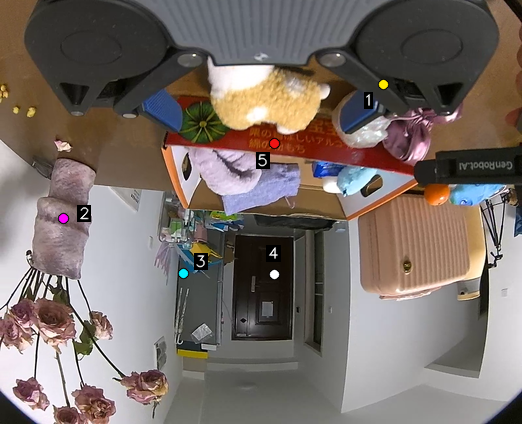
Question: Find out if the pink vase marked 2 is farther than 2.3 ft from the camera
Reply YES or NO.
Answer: NO

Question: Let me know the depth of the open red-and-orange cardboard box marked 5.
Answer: 0.8 ft

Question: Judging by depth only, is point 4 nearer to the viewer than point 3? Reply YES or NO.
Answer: NO

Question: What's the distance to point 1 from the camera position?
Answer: 0.2 ft

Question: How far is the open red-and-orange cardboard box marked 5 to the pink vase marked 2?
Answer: 1.4 ft

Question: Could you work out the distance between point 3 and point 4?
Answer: 7.6 ft

